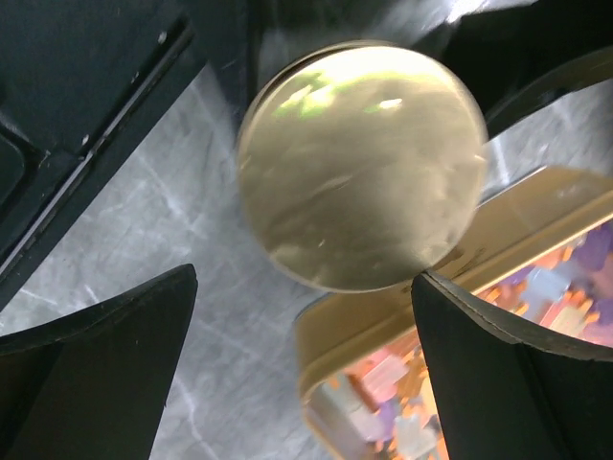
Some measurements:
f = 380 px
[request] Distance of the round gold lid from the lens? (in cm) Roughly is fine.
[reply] Around 12cm
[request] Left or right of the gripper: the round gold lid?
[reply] Right
